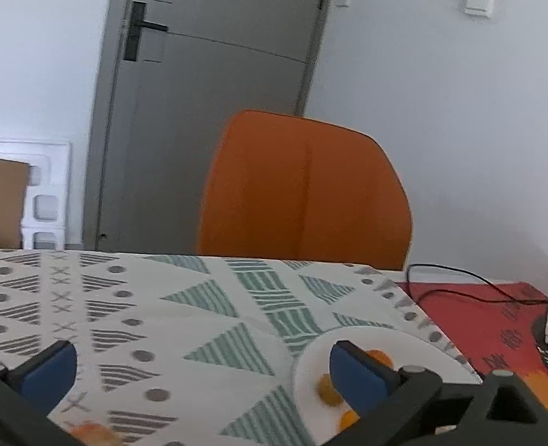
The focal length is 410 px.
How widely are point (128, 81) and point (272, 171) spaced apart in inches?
38.09

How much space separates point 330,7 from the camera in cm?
159.5

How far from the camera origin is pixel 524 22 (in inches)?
31.72

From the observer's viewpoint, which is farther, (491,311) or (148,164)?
(148,164)

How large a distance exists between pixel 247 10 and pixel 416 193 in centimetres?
96.6

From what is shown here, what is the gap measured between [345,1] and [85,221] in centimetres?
141.2

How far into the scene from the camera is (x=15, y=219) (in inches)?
54.93

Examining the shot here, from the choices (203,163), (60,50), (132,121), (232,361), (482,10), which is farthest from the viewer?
(203,163)

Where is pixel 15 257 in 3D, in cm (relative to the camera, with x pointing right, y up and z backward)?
(-28.1, -3.5, -38.6)

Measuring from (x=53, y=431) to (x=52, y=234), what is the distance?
5.533 feet

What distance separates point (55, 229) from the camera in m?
1.509

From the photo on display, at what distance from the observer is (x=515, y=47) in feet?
2.769

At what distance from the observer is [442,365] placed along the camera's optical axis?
1.207 feet

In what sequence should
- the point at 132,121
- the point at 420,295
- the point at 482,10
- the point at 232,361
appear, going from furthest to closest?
the point at 132,121 > the point at 482,10 > the point at 420,295 > the point at 232,361

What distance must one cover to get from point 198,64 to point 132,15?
327mm

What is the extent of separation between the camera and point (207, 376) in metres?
0.316

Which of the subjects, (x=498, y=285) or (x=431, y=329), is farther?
(x=498, y=285)

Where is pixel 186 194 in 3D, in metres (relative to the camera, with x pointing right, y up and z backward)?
(-0.367, 0.124, -1.714)

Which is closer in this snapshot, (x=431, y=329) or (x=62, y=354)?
(x=62, y=354)

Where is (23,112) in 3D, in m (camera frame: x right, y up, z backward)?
(-0.926, 0.437, -1.308)

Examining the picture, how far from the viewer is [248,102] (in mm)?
1666

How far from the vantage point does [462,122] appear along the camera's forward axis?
3.353 ft

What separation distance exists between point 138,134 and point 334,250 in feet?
3.363
